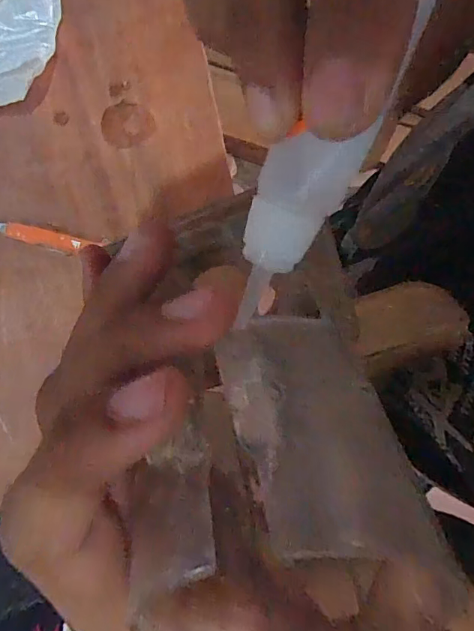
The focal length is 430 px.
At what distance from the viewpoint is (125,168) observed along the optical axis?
39.7 cm

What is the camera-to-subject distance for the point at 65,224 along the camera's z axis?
39.0 cm

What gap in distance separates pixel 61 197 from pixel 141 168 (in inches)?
3.32

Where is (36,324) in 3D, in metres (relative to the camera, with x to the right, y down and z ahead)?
(-0.192, 0.005, 0.388)

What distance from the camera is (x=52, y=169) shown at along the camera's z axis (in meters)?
0.388

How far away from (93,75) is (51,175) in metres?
0.118

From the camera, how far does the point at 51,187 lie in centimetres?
38.8

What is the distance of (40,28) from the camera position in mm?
375

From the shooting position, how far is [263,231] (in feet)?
0.328

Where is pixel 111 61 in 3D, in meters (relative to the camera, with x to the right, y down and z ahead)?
(-0.134, -0.270, 0.398)

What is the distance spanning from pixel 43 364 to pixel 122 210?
0.162 m

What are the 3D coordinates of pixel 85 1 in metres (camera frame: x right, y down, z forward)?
(-0.166, -0.345, 0.393)

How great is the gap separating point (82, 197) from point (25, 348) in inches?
6.03

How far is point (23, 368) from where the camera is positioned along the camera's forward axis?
1.272ft

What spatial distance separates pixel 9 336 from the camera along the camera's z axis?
0.386 metres

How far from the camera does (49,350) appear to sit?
1.276 ft
